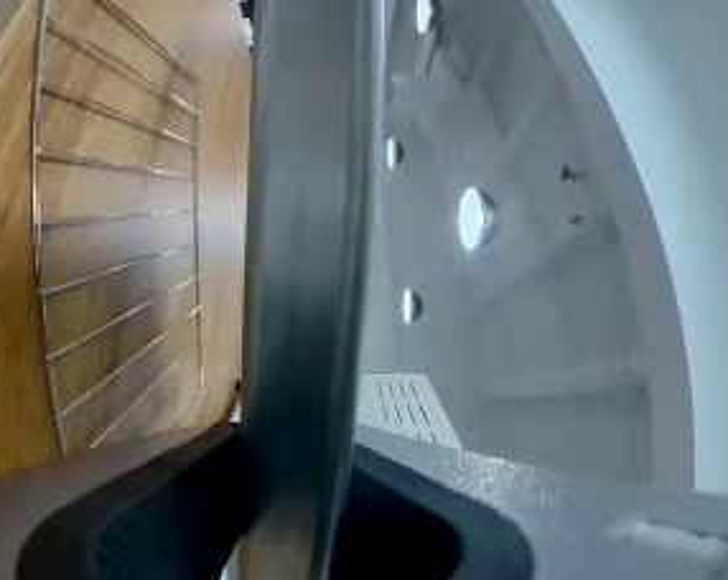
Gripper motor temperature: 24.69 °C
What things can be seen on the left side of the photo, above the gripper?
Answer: A metal wire rack and a wood-look surface
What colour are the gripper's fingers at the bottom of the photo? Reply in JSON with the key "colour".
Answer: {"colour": "black"}
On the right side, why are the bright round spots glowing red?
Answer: They aren't red; they're white.
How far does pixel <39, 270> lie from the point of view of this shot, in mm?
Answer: 131
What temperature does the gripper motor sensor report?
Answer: 24.69 °C
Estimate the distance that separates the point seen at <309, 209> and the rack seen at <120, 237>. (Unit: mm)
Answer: 191
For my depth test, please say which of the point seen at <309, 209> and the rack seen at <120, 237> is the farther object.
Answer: rack
